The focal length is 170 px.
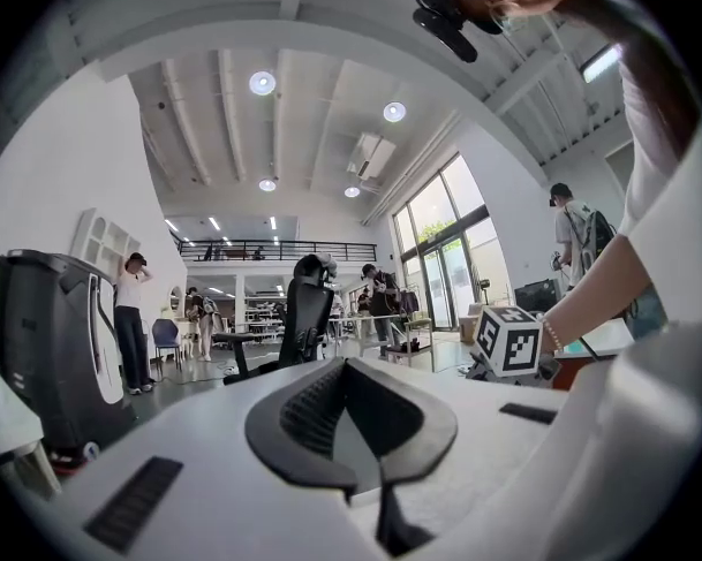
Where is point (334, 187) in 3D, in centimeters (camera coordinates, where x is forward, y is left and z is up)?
(649.0, 63.6, 379.0)

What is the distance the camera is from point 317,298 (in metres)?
1.06

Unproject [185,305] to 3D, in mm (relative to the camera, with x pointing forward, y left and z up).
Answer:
(3180, 3980, -646)

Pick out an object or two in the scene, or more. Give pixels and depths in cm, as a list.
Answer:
- office chair (306, 309): 92.5 cm

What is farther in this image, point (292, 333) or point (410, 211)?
point (410, 211)

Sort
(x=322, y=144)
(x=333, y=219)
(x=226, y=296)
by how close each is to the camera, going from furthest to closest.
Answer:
1. (x=333, y=219)
2. (x=226, y=296)
3. (x=322, y=144)

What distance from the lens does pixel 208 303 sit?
296.7cm

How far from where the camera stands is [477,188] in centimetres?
335.3

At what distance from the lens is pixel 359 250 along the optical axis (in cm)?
695.7

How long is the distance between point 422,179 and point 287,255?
5.20 metres

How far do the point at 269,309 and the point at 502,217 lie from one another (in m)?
6.97

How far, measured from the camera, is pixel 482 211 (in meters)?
3.33

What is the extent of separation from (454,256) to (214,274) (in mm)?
7359

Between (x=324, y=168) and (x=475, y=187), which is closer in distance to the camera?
(x=475, y=187)

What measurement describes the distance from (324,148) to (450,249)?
5.01m

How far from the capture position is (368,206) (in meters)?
7.22

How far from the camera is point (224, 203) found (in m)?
5.26

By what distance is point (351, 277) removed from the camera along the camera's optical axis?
6.76m
